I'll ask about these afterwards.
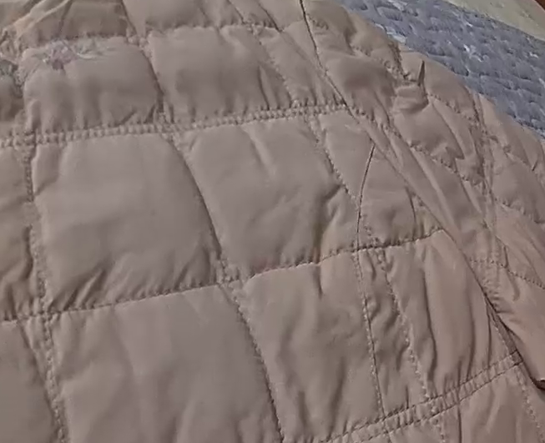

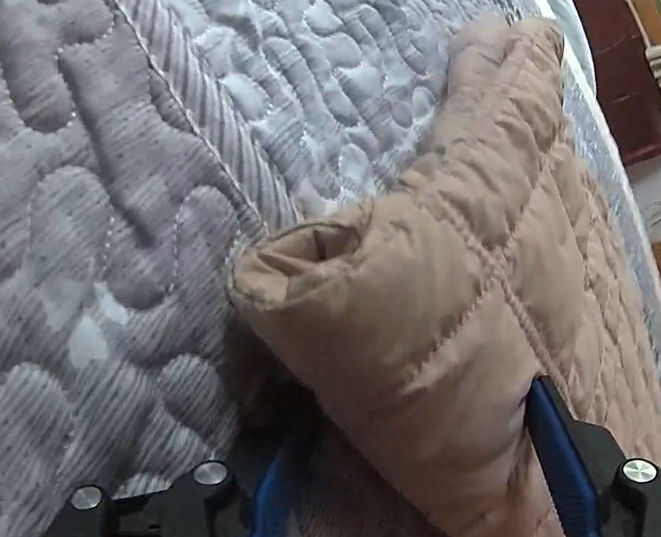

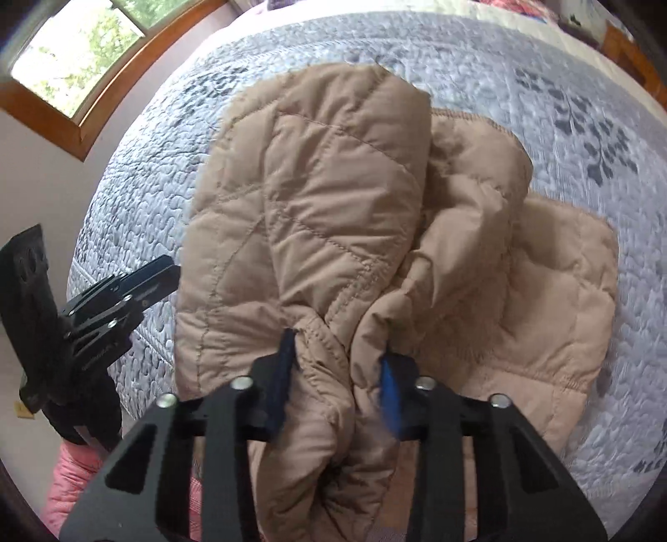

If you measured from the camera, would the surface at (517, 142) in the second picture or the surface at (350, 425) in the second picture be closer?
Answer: The surface at (350, 425) in the second picture
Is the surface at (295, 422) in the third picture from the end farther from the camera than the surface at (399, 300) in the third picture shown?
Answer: Yes
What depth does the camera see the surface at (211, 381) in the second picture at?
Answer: 99 millimetres
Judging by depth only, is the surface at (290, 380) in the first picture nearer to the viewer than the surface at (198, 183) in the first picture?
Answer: Yes
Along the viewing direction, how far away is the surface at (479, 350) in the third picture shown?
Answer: 117 millimetres
